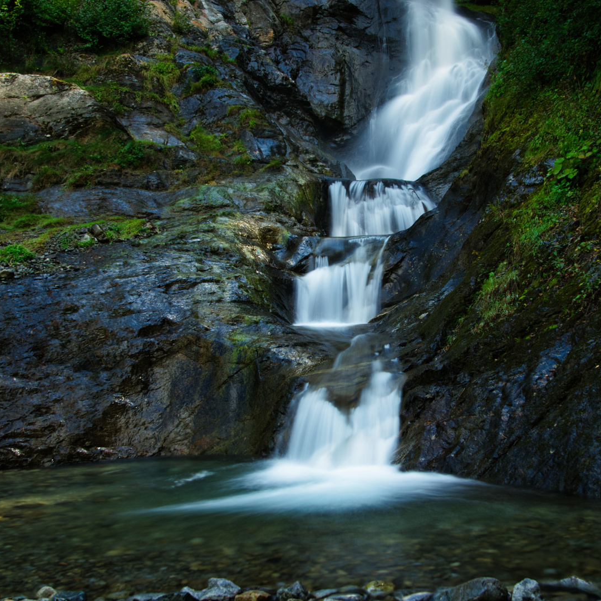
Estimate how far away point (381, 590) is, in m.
2.69
